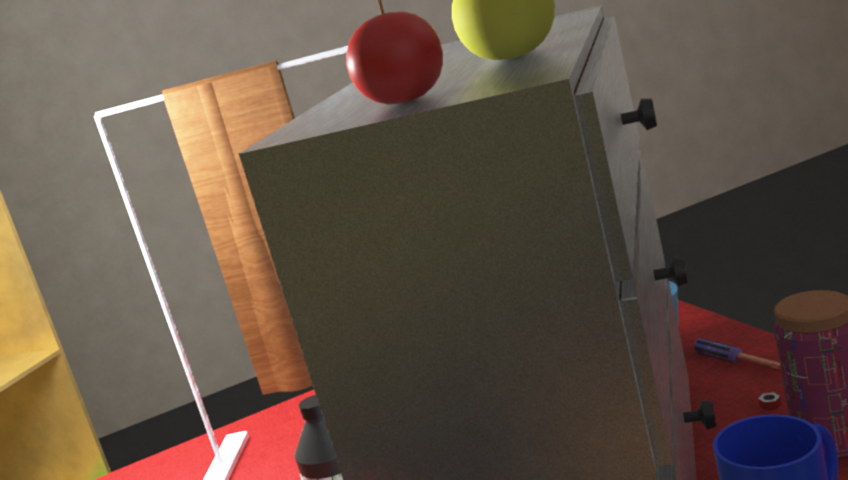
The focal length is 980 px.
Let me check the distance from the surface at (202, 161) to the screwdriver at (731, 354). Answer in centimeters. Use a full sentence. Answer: The surface at (202, 161) and the screwdriver at (731, 354) sit about 66.2 cm from each other.
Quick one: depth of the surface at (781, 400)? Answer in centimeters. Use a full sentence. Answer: The distance from the camera to the surface at (781, 400) is 105.9 cm.
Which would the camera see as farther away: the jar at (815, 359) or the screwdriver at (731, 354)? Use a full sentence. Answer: Of the jar at (815, 359) and the screwdriver at (731, 354), the one sitting further away is the screwdriver.
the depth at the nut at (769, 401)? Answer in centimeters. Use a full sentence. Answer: The photo places the nut at (769, 401) at a depth of 104.4 cm.
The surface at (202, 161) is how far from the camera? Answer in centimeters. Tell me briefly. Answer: The surface at (202, 161) sits 112.5 cm from the camera.
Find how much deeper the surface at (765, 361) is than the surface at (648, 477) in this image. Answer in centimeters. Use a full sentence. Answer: Along the depth axis, the surface at (765, 361) lies beyond the surface at (648, 477) by 42.8 cm.
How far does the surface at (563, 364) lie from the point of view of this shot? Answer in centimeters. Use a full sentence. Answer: Seen from the camera, the surface at (563, 364) lies at a depth of 68.0 cm.
